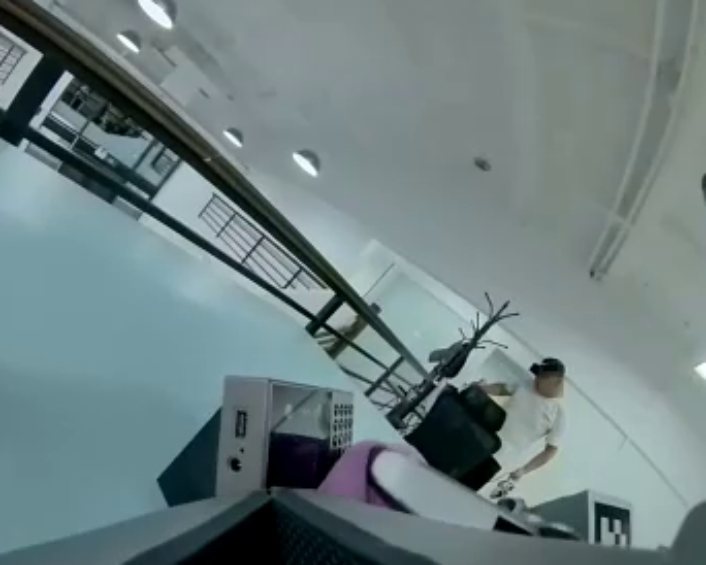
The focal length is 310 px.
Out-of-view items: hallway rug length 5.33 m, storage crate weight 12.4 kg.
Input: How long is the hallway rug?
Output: The hallway rug is 5.33 m long.
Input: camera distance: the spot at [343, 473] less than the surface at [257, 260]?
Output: yes
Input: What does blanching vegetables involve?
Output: Brief boiling, then cooling in ice water
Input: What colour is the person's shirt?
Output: The person's shirt is white.
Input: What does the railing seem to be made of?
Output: Dark metal
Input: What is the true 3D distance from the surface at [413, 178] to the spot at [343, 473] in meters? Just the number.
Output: 4.8
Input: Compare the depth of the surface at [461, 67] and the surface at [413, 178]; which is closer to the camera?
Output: surface at [461, 67]
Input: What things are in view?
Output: A person, a microwave-like box, a railing, ceiling lights, a coat stand-like object
